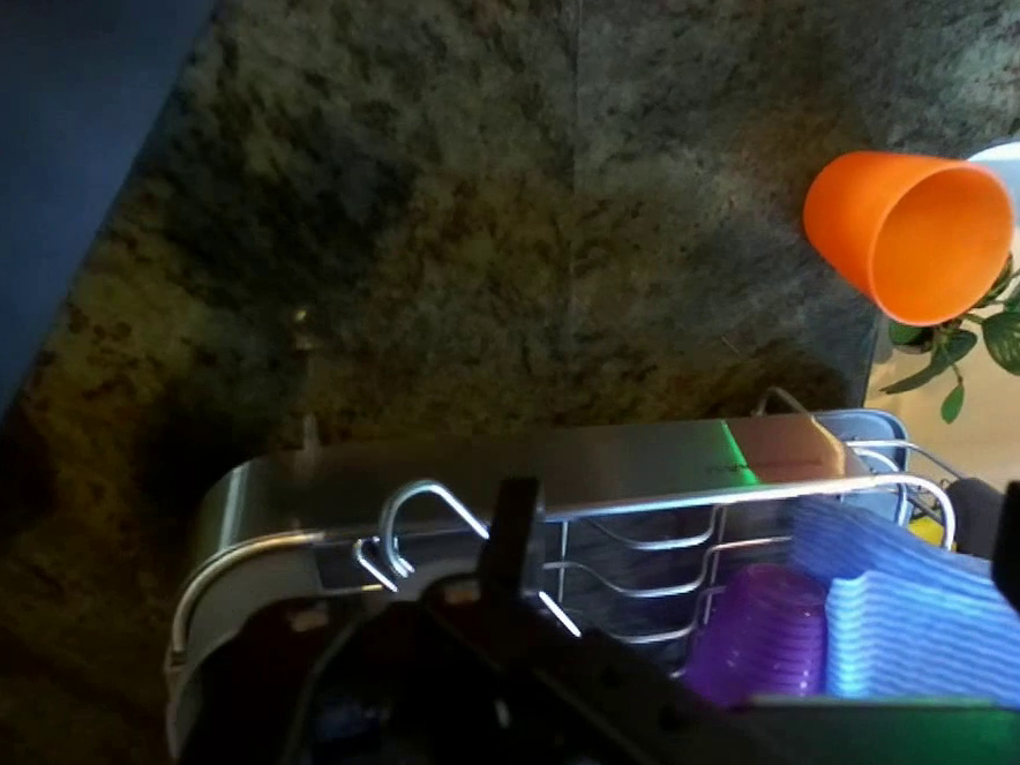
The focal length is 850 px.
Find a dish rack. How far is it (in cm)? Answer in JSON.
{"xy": [650, 538], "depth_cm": 45.2}
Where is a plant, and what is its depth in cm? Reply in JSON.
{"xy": [1009, 330], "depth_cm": 63.3}
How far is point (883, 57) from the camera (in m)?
0.424
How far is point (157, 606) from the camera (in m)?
0.444
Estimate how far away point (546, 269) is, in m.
0.422
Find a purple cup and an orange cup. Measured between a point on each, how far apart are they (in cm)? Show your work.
Purple cup: at (757, 655), depth ≈ 44.3 cm
Orange cup: at (921, 252), depth ≈ 42.8 cm
Gap in the image plane ≈ 22.3 cm
Depth gap = 44.3 - 42.8 = 1.5 cm
Total distance = √(gap in the image plane² + depth gap²) = √(22.3² + 1.5²) = 22.4 cm
